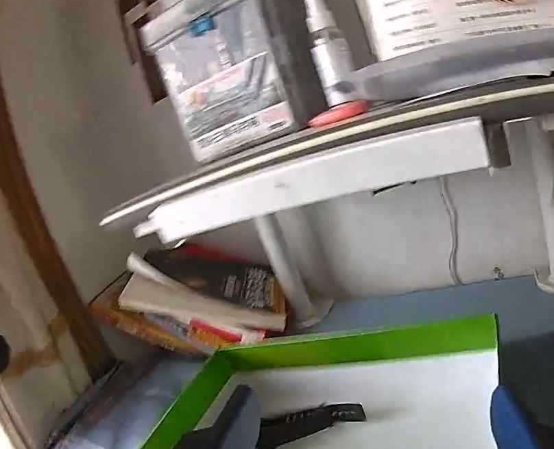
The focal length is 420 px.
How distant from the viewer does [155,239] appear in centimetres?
75.0

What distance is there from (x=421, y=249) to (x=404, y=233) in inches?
1.22

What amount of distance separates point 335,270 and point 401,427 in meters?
0.319

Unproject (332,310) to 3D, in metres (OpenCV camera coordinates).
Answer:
(0.078, 0.123, 0.592)

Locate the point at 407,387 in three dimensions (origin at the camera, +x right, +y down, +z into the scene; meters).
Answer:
(0.108, 0.138, 0.326)

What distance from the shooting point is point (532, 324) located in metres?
0.349

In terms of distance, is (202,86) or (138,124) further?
(138,124)

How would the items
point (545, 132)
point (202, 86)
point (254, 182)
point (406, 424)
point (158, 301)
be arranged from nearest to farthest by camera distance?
point (254, 182) < point (406, 424) < point (545, 132) < point (202, 86) < point (158, 301)

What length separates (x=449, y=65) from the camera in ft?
0.812

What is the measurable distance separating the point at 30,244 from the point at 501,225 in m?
0.645

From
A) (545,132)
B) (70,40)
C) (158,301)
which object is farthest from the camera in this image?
(70,40)

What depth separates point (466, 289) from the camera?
492 mm

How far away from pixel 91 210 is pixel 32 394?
30.6 centimetres

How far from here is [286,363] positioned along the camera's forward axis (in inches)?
15.33

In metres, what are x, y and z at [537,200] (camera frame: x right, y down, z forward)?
(0.313, -0.037, 0.444)

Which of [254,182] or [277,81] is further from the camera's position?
[277,81]

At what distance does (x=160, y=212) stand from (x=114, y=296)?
37.7 centimetres

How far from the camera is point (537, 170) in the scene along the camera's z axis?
14.90 inches

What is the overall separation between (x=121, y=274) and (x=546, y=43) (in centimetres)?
67.7

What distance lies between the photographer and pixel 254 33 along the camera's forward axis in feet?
1.256

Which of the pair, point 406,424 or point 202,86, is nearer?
point 406,424

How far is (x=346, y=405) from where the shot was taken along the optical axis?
33.6 centimetres

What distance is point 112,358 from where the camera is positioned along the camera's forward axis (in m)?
0.620
